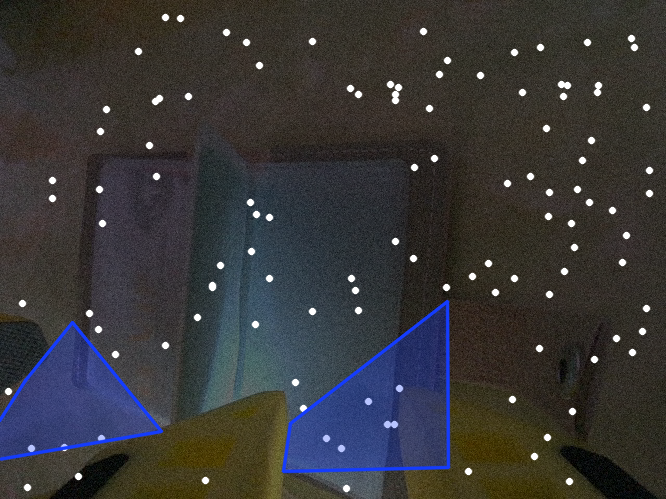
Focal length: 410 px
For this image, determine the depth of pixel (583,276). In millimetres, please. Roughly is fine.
94 millimetres
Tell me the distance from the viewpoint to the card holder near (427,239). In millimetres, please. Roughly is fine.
110 millimetres
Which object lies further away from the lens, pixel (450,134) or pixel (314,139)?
pixel (314,139)
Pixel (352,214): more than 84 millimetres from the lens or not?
yes
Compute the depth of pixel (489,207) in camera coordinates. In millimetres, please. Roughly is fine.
104 millimetres
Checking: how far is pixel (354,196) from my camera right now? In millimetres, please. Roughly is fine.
115 millimetres
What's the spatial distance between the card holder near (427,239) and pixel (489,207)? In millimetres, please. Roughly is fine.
18 millimetres
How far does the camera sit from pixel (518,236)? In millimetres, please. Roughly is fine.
101 millimetres
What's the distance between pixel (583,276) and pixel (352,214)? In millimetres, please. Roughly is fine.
59 millimetres
